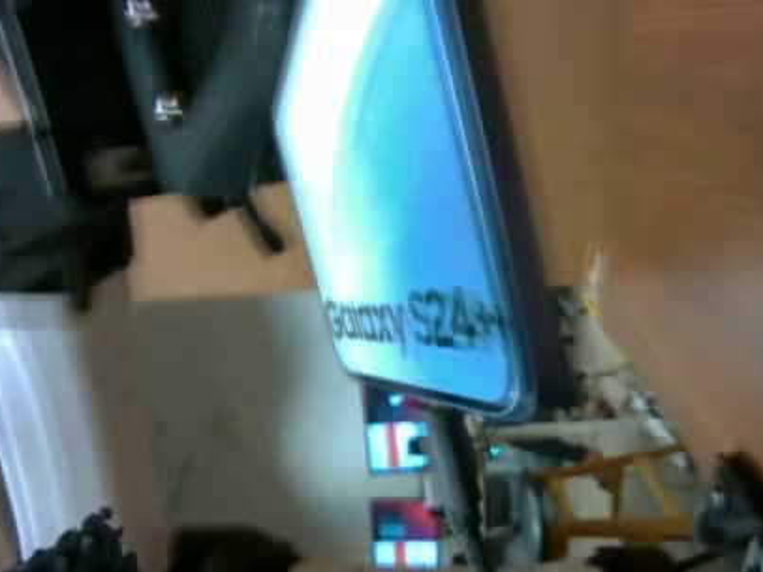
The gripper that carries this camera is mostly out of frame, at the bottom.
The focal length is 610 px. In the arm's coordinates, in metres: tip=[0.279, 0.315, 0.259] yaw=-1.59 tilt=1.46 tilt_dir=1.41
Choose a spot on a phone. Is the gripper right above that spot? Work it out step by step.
Phone: at (397, 207)
Spot straight below the gripper: right of the image
Error right in the image ≈ -0.013 m
Error up in the image ≈ 0.053 m
Image right, in the arm's axes = (cos(yaw), sin(yaw)) = (cos(-1.59), sin(-1.59)) = (-0.019, -1.000)
Image up, in the arm's axes = (-sin(yaw), cos(yaw)) = (1.000, -0.019)
Move = error right × image right + error up × image up = -0.013 × (-0.019, -1.000) + 0.053 × (1.000, -0.019) = (0.053, 0.012) m
Goal = tip + move = (0.279, 0.315) + (0.053, 0.012) = (0.332, 0.327) m
Distance to move = √(0.053² + 0.012²) = 0.054 m
Lined up (within 0.02 m)? 0.054 ≥ 0.02, so no
